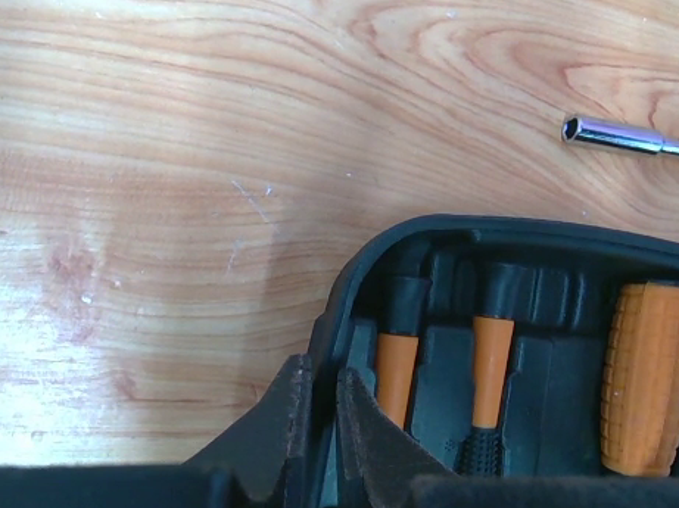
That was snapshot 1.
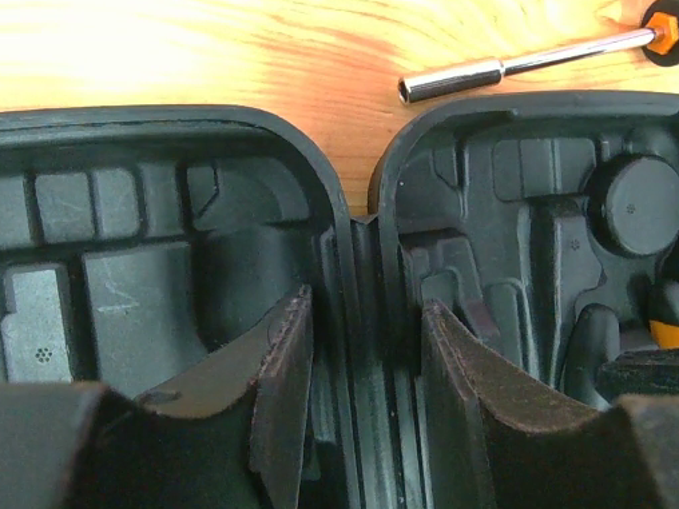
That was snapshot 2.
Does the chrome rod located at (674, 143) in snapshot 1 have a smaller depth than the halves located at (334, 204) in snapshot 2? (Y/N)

N

